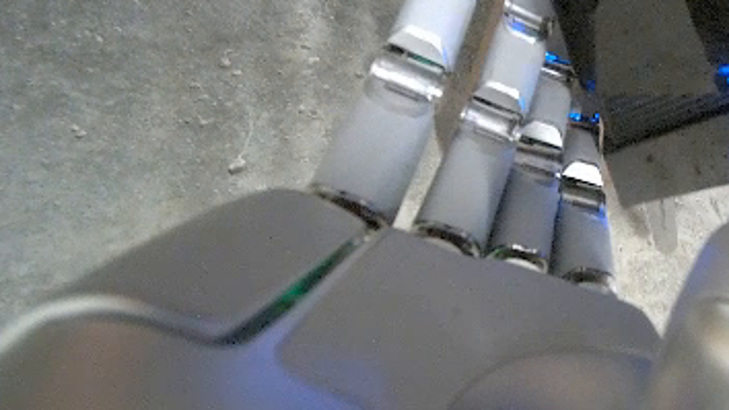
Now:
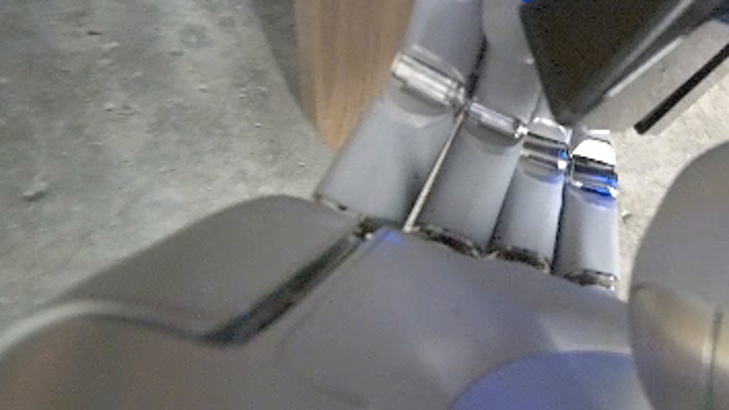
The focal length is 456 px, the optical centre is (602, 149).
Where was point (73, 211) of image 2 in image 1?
[256, 189]
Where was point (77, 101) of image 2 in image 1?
[281, 100]
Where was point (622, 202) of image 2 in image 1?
hidden
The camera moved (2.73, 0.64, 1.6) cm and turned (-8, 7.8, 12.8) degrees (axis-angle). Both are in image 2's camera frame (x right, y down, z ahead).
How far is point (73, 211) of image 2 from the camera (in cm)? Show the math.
Match in image 1: (256, 189)
Lens distortion: small
Without the rotation = (256, 189) rotated by (8, -7.8, -12.8) degrees = (166, 218)
Disparity in x = 166 - 73 = 93 px
Pixels from centre = 166 - 602 = -436 px
Depth = (focal length * move right - pixels from centre * move ahead) / disparity = (456 * 2.73 - (-436) * 1.6) / 93 = (1244.88 - (-697.6)) / 93 = 1942.48 / 93 = 20.9 cm
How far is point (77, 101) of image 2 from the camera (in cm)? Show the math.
Match in image 1: (281, 100)
Lens distortion: small
Without the rotation = (281, 100) rotated by (8, -7.8, -12.8) degrees = (161, 116)
Disparity in x = 161 - 77 = 84 px
Pixels from centre = 161 - 602 = -441 px
Depth = (focal length * move right - pixels from centre * move ahead) / disparity = (456 * 2.73 - (-441) * 1.6) / 84 = (1244.88 - (-705.6)) / 84 = 1950.48 / 84 = 23.2 cm
